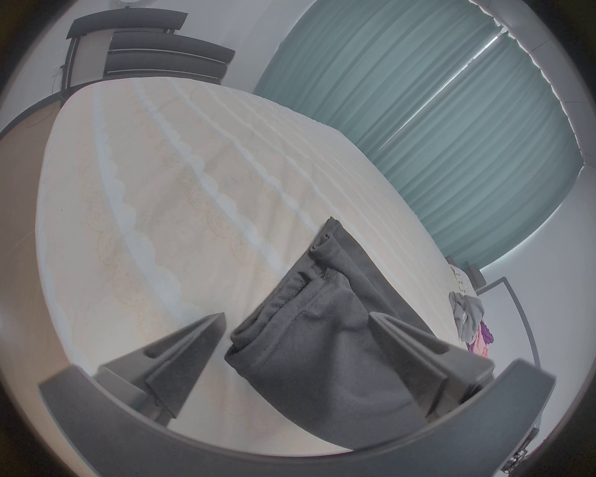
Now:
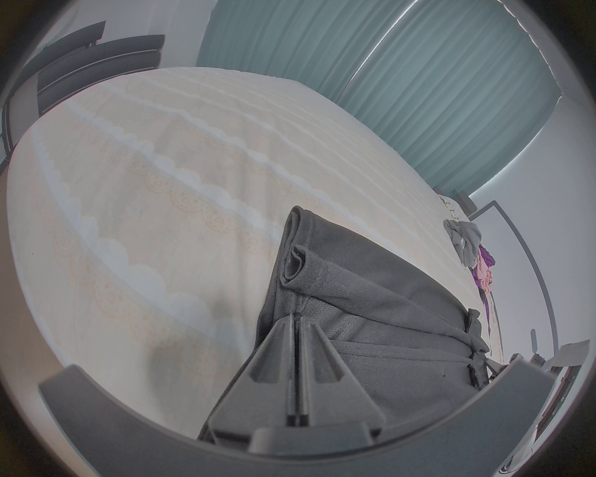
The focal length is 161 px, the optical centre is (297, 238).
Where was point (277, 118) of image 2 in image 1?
[315, 167]
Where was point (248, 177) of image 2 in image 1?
[277, 219]
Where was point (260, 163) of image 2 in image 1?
[290, 208]
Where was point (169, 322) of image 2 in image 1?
[174, 326]
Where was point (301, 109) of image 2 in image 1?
[337, 161]
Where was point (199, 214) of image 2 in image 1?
[227, 241]
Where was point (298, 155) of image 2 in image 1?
[324, 207]
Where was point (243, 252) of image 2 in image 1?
[255, 286]
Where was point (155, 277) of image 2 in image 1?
[174, 283]
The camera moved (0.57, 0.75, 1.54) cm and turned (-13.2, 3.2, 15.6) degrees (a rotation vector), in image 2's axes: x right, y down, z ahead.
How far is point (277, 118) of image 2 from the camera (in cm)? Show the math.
Match in image 1: (315, 167)
Lens distortion: too large to triangulate
Depth by eye ≈ 24.0 cm
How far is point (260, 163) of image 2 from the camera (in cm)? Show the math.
Match in image 1: (290, 208)
Lens distortion: small
Corrected for the turn = (290, 208) rotated by (13.2, -3.2, -15.6) degrees = (266, 172)
Disparity in y = 172 - 163 = 9 px, too small to triangulate
Depth by eye ≈ 15.7 cm
